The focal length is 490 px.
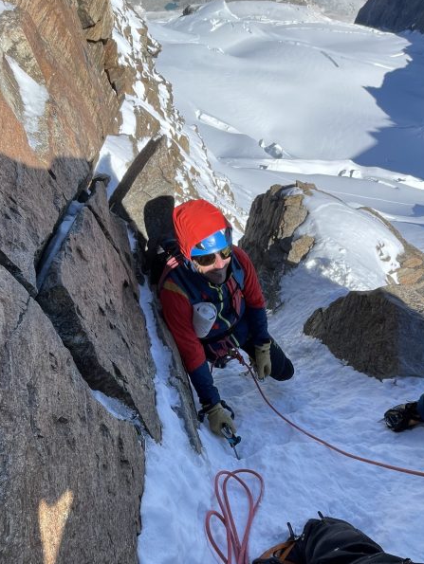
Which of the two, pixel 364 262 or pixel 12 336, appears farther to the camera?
pixel 364 262

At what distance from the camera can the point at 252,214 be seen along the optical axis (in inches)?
357

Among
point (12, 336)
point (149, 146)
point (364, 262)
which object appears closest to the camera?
point (12, 336)

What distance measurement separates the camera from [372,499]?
3101mm

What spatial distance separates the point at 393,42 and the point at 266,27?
15166mm

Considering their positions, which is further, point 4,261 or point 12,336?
point 4,261

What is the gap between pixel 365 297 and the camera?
5039 millimetres

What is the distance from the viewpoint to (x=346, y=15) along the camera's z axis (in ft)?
278

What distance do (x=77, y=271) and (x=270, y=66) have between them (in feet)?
145

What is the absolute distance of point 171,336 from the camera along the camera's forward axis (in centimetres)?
398

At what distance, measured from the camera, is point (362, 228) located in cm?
775

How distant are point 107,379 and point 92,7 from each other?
25.3ft

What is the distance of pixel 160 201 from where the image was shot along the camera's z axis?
5118mm

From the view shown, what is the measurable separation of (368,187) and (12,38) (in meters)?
21.9

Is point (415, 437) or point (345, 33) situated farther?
point (345, 33)

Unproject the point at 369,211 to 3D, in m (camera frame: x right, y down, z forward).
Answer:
(2.72, -1.17, 8.80)

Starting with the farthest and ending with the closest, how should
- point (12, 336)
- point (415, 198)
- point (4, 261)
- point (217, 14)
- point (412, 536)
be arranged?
point (217, 14) → point (415, 198) → point (412, 536) → point (4, 261) → point (12, 336)

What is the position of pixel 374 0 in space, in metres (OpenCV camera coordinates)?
(22.83, -39.25, 75.98)

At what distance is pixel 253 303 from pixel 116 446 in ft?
7.78

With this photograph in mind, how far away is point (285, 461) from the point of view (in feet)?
11.4

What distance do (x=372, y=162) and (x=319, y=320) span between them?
29628 millimetres

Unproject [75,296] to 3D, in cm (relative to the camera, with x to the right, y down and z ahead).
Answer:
(-75, 9, 264)

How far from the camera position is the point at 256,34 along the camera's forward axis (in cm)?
5249
